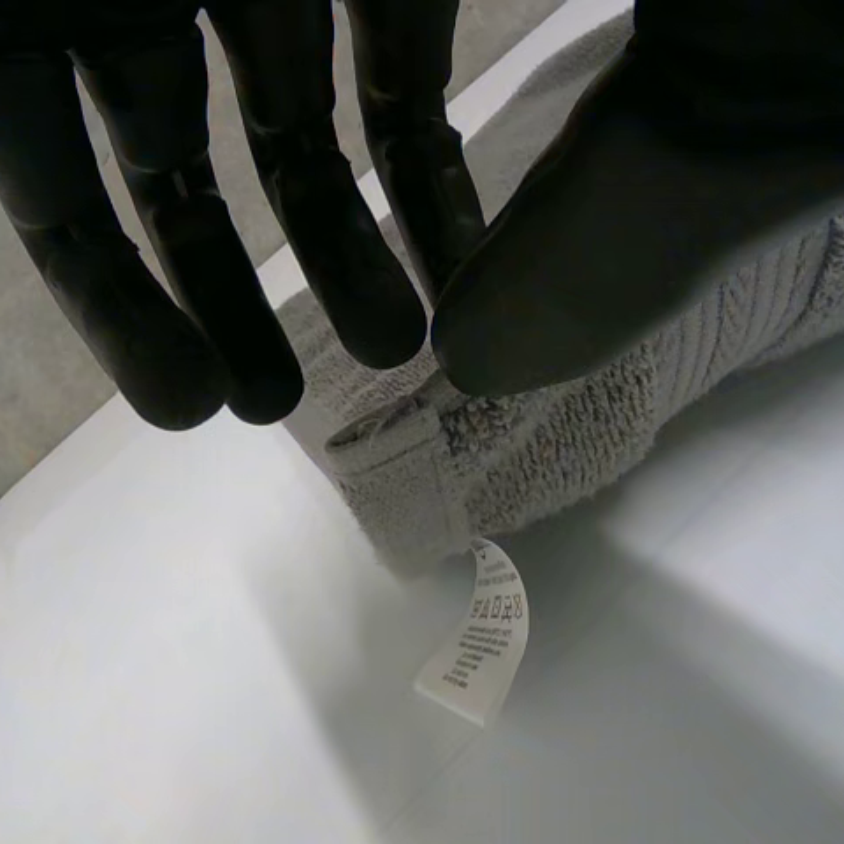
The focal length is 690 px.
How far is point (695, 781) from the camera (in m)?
0.128
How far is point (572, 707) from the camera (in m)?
0.153
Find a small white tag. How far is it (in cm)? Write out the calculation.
Pixel: (470, 676)
Opposite edges: (451, 709), (513, 565)
Span in the image = sqrt((513 - 451)^2 + (709 - 565)^2) = 157 px
Real span: about 4.2 cm
Distance from the camera = focal length * real span / span in the image = 690 * 4.2 / 157 = 18.5 cm
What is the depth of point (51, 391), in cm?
61.4
